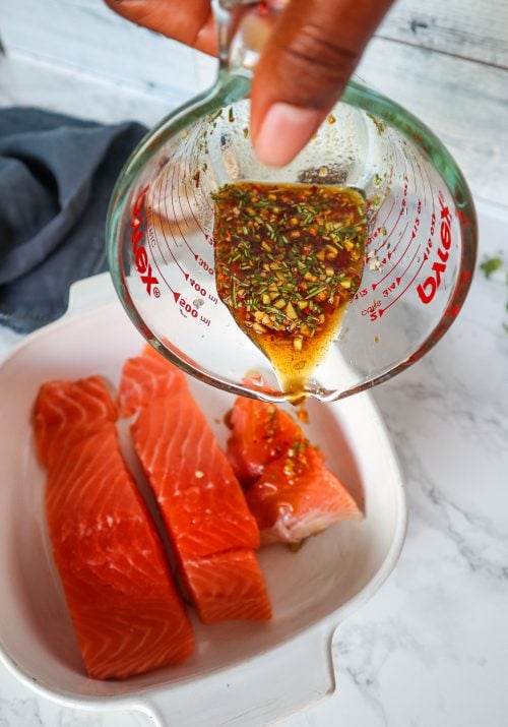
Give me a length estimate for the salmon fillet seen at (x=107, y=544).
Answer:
14.5 cm.
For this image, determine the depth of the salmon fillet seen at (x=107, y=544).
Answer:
53.1 cm.
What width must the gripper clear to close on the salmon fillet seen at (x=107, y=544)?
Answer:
5.0 cm.
